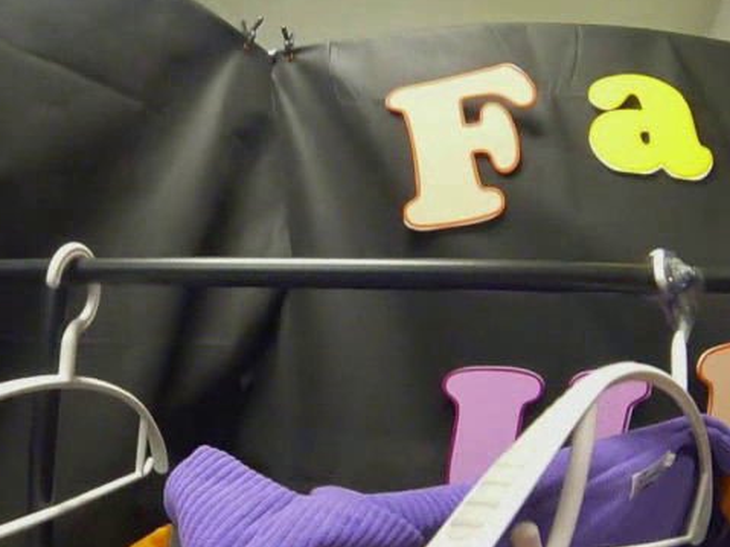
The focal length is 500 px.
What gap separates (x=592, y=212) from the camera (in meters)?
0.70

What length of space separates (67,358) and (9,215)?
28.3 cm

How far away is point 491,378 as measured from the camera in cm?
69.1

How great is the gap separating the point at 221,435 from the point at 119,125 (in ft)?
1.73

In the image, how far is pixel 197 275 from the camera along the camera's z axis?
244 millimetres

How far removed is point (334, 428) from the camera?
28.59 inches

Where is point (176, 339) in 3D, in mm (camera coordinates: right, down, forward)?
(-239, 96, 583)

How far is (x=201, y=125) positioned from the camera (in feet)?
2.45

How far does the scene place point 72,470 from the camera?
40.5 cm

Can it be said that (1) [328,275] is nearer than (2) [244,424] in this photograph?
Yes

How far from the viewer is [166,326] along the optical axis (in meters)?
0.57

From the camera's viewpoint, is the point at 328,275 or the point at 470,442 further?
the point at 470,442

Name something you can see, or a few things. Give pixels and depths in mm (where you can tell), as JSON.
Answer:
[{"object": "black rail", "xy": [378, 273], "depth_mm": 246}, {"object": "white hanger", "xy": [560, 477]}, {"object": "black upright post", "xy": [43, 460], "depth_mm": 216}, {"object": "purple ribbed garment", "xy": [378, 538]}]

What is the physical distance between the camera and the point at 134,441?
1.607 ft

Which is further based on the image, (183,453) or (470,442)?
(470,442)

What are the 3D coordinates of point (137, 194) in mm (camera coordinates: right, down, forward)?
(-291, -123, 581)

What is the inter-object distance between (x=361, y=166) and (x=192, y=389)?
1.756ft

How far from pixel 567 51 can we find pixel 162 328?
908 millimetres
